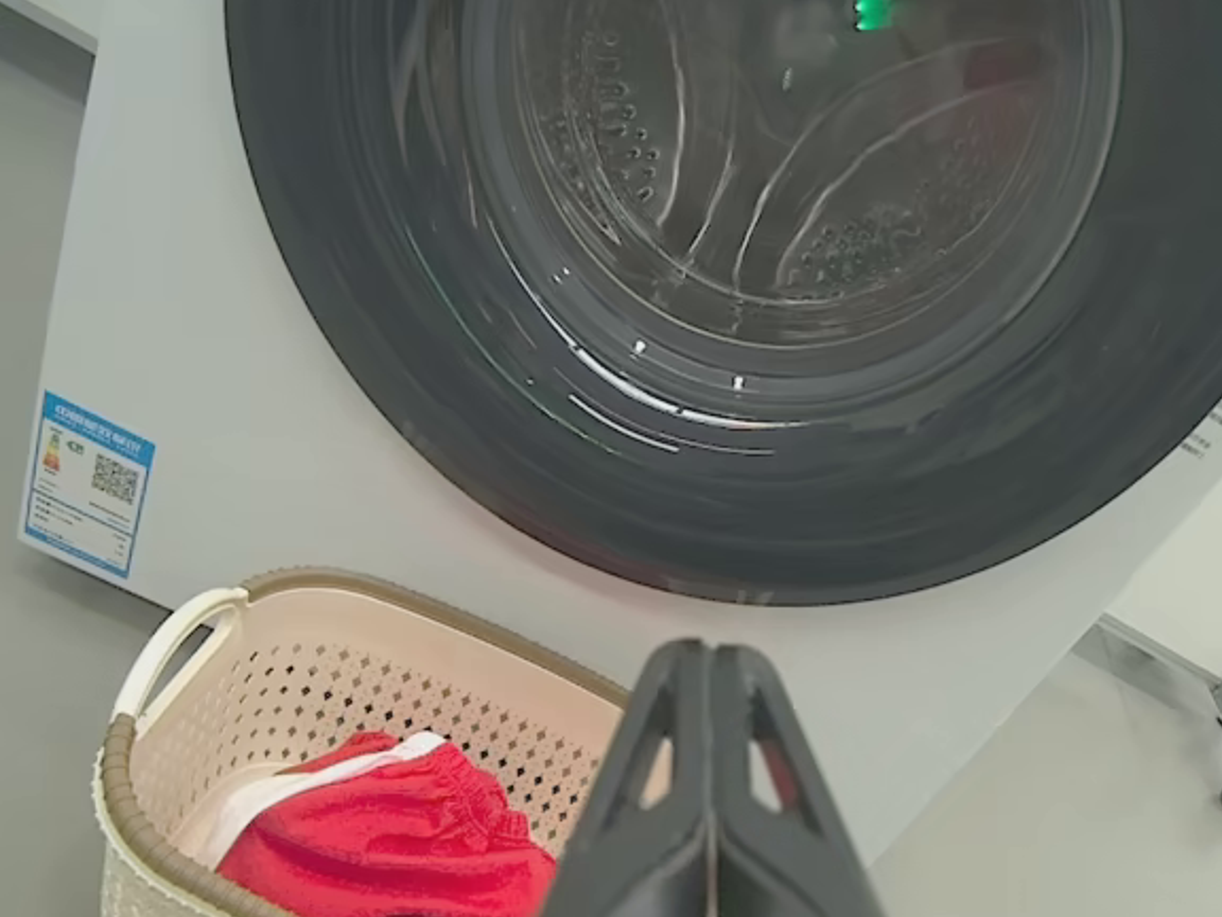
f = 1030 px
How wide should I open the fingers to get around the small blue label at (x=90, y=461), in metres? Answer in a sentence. The breadth of the small blue label at (x=90, y=461) is about 0.065 m.
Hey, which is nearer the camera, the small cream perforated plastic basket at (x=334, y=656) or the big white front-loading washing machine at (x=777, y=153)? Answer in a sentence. Looking at the small cream perforated plastic basket at (x=334, y=656) and the big white front-loading washing machine at (x=777, y=153), what sits nearer the lens is the big white front-loading washing machine.
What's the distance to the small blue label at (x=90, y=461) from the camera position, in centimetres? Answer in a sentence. Relative to the camera, the small blue label at (x=90, y=461) sits at a depth of 56.5 cm.
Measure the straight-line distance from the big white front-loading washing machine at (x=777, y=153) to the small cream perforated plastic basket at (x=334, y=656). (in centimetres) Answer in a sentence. Going straight from the big white front-loading washing machine at (x=777, y=153) to the small cream perforated plastic basket at (x=334, y=656) covers 34.6 cm.
